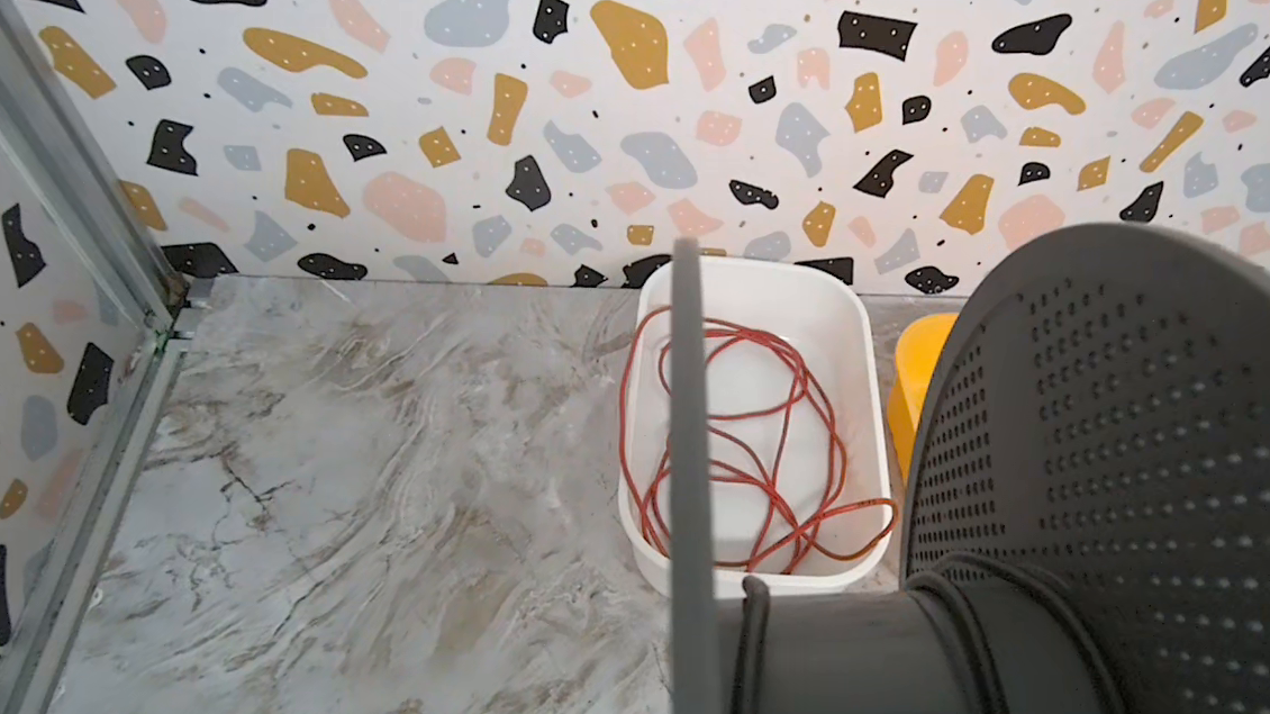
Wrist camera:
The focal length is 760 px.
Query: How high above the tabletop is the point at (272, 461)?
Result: 0 mm
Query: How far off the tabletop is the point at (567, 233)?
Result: 34 mm
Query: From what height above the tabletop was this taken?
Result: 443 mm
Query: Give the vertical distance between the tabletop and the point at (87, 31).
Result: 169 mm
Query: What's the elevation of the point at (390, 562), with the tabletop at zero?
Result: 0 mm
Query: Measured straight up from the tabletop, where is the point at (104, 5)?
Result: 183 mm
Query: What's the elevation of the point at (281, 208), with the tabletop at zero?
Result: 51 mm
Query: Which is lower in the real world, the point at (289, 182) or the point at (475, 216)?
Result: the point at (475, 216)
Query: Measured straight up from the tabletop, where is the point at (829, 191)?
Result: 78 mm
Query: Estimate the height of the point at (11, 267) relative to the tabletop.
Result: 73 mm
